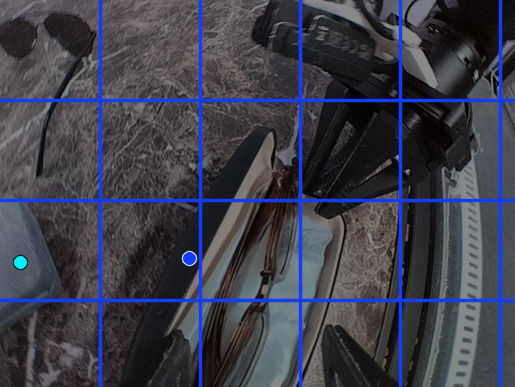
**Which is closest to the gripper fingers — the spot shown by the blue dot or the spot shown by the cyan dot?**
The spot shown by the blue dot.

